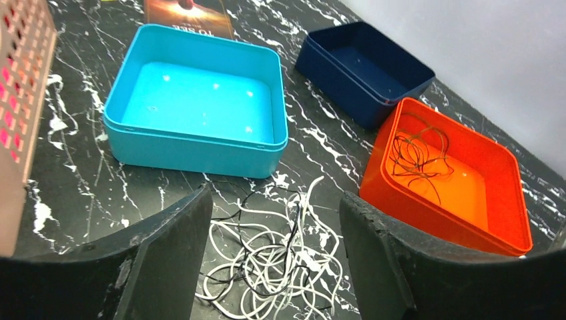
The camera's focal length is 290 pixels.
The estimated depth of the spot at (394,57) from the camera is fifty-five centimetres.
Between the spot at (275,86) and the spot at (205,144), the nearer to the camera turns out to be the spot at (205,144).
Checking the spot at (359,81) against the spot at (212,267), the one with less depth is the spot at (212,267).
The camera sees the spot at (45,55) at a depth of thirty-five centimetres.
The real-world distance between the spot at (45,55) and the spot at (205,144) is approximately twenty-five centimetres.
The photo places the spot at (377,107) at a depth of forty-two centimetres.
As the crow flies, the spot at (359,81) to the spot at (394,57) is eighteen centimetres.
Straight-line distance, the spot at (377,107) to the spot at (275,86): fifteen centimetres.
